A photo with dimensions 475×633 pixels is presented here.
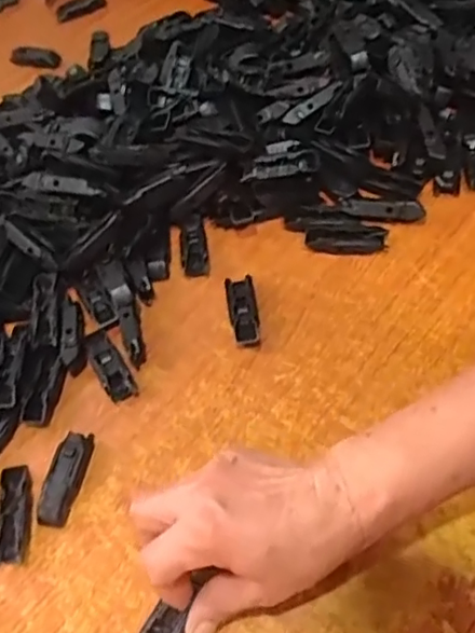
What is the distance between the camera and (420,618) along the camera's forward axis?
36.1 cm

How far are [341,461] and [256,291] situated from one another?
21.0cm

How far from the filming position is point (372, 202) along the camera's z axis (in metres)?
0.53

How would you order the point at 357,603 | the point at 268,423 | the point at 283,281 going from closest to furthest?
the point at 357,603, the point at 268,423, the point at 283,281

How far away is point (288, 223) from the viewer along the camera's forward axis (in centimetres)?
55.1

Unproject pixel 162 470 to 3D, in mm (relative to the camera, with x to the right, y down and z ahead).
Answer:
(-52, 108, 438)

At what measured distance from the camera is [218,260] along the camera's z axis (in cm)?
53.7

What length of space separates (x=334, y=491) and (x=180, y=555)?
0.09 m

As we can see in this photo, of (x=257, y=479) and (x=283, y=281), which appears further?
(x=283, y=281)

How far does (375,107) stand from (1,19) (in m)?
0.52

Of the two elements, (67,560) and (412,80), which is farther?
(412,80)

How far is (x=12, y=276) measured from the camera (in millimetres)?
514

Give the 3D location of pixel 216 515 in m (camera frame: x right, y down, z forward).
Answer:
(-0.011, 0.104, 0.326)

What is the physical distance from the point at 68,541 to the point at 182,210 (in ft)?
0.94

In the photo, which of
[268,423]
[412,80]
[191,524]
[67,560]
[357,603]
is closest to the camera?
[191,524]

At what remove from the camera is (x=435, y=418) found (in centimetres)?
33.3

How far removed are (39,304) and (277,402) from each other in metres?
0.21

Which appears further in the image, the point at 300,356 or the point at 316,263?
the point at 316,263

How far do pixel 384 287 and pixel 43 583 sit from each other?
326 mm

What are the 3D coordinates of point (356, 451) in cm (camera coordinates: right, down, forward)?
(6.5, 7.3, 34.1)

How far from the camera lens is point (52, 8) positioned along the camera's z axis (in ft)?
2.78

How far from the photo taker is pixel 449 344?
0.47 m

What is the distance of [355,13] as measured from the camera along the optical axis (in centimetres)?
65.3
